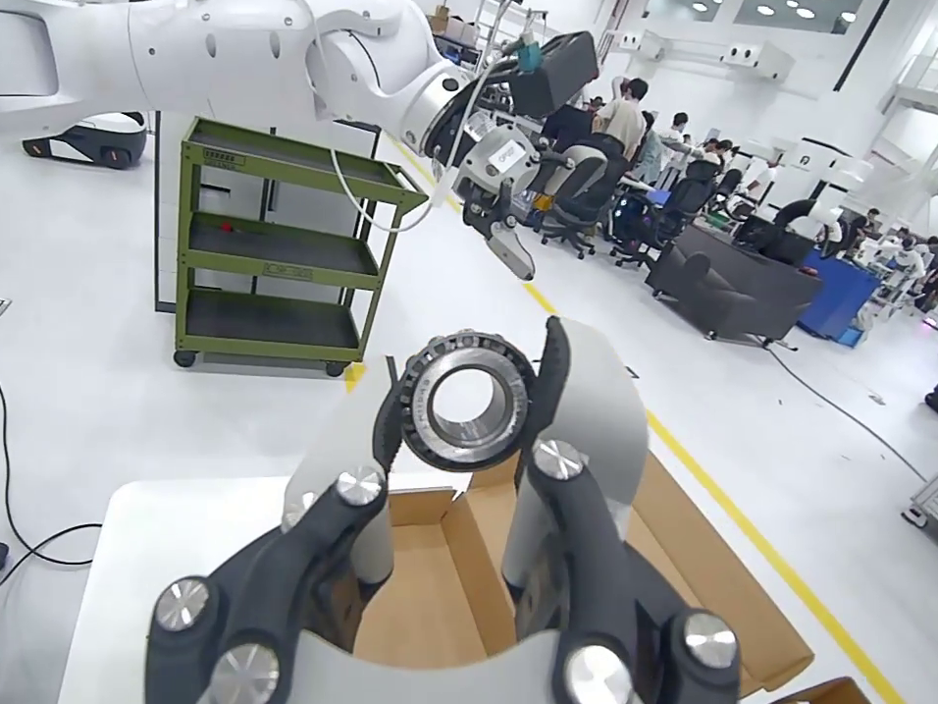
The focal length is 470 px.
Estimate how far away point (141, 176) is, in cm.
269.5
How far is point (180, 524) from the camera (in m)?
0.552
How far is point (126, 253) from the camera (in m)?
2.008
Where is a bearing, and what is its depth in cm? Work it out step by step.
Position in the image: (465, 448)
Edges: (449, 472), (477, 332)
Size in pixels = sqrt((477 - 449)^2 + (472 - 332)^2) = 143 px
Real size: about 3.6 cm
Depth = focal length * real size / size in pixels = 470 * 3.6 / 143 = 11.8 cm
